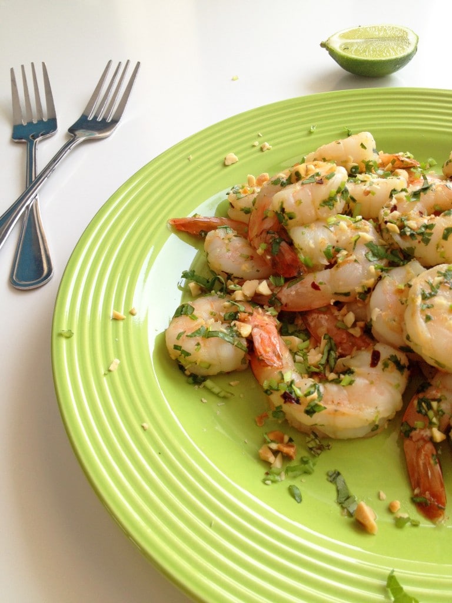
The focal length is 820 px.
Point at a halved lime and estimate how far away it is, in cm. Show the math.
Position in the image: (372, 49)
Endpoints: (323, 47), (416, 47)
Size in the image = 416 − 323 = 93 px
True size ≈ 5.8 cm
Depth = focal length × true size ÷ size in the image = 820 × 5.8 ÷ 93 = 51.1 cm
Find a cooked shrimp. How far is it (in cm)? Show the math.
Position in the image: (341, 394)
Endpoints: (267, 394), (404, 388)
Size in the image = √((404 − 267)² + (394 − 388)²) = 137 px
True size ≈ 6.0 cm
Depth = focal length × true size ÷ size in the image = 820 × 6.0 ÷ 137 = 35.9 cm
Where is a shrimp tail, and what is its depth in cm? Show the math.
Position in the image: (424, 457)
Endpoints: (415, 394), (433, 522)
Size in the image = √((433 − 415)² + (522 − 394)²) = 129 px
True size ≈ 5.5 cm
Depth = focal length × true size ÷ size in the image = 820 × 5.5 ÷ 129 = 35.0 cm
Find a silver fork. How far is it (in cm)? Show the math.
Position in the image: (31, 224)
Endpoints: (31, 287), (33, 65)
Size in the image = √((33 − 31)² + (287 − 65)²) = 222 px
True size ≈ 12.5 cm
Depth = focal length × true size ÷ size in the image = 820 × 12.5 ÷ 222 = 46.2 cm
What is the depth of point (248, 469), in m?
0.357
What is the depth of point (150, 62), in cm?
59.5
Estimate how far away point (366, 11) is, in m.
0.625
